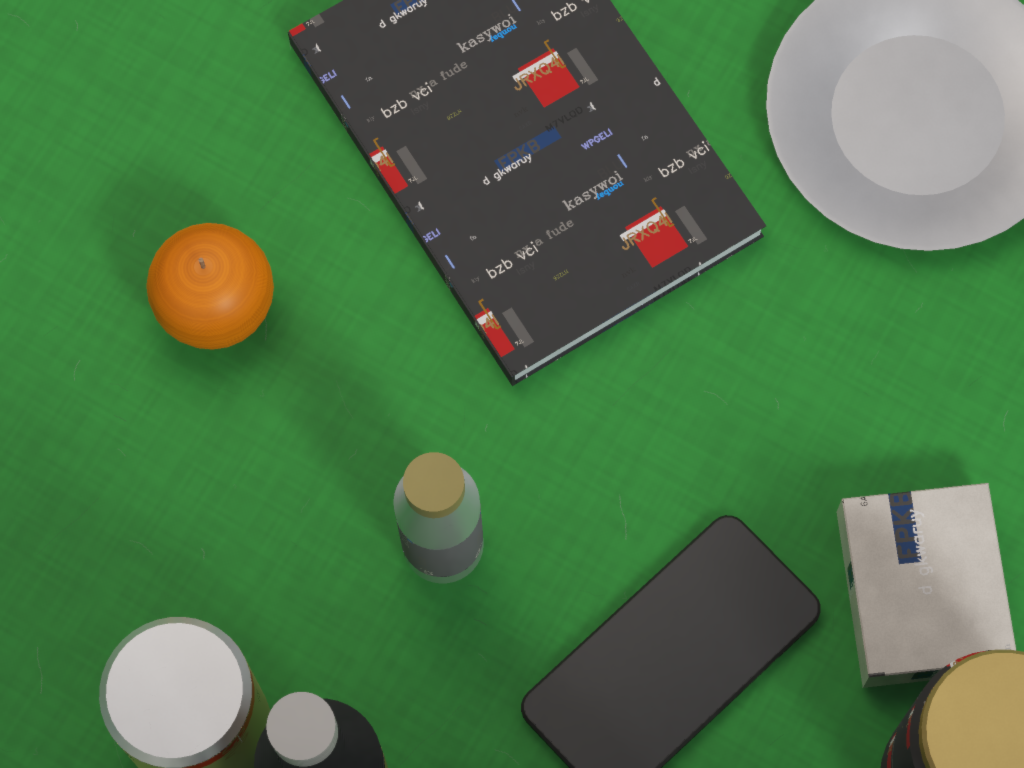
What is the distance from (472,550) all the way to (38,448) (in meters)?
0.25

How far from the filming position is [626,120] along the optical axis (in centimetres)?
150.2

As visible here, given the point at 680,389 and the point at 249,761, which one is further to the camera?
the point at 680,389

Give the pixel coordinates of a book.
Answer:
(529, 160)

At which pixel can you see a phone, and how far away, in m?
[673,653], 1.422 m

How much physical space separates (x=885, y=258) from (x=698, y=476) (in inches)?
6.38

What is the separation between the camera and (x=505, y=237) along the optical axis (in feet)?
4.86

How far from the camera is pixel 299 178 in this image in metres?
1.51

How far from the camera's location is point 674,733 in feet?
4.62

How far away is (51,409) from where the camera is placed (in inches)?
58.04

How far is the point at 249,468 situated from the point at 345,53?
0.787 ft

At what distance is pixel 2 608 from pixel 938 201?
55.1cm

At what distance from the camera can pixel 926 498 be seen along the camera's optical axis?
56.03 inches

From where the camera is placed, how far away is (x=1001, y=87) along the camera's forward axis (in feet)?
4.98

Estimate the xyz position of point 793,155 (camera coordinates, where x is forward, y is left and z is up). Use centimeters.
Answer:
(149.7, -15.4, 12.5)

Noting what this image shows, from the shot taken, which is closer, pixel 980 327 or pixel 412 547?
pixel 412 547

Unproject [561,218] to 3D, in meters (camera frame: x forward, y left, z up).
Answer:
(1.485, -0.027, 0.090)

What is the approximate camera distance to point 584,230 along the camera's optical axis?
58.37 inches
